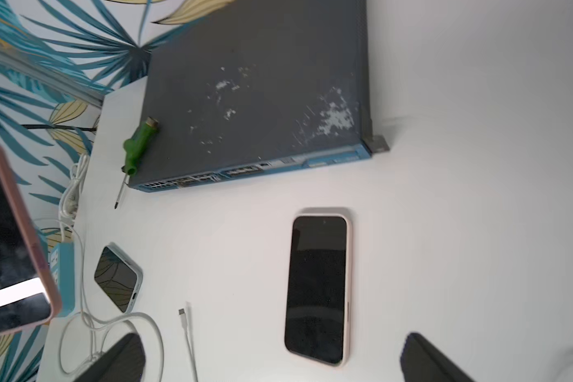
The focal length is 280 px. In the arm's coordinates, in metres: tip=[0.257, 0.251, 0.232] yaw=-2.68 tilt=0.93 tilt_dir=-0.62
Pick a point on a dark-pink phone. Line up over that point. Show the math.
Dark-pink phone: pixel (8, 307)
Where the gripper would land: (391, 309)
Error right in the image ≈ -0.234 m
Error up in the image ≈ 0.003 m
Image right, in the arm's axes = (cos(yaw), sin(yaw)) = (cos(-2.68), sin(-2.68)) = (-0.895, -0.445)
Image up, in the arm's axes = (-sin(yaw), cos(yaw)) = (0.445, -0.895)
Move = error right × image right + error up × image up = -0.234 × (-0.895, -0.445) + 0.003 × (0.445, -0.895) = (0.211, 0.101) m
New position = tip + move = (0.257, 0.251) + (0.211, 0.101) = (0.468, 0.352) m
Distance to move = √(0.211² + 0.101²) = 0.234 m
Already lined up (within 0.02 m)? 0.234 ≥ 0.02, so no
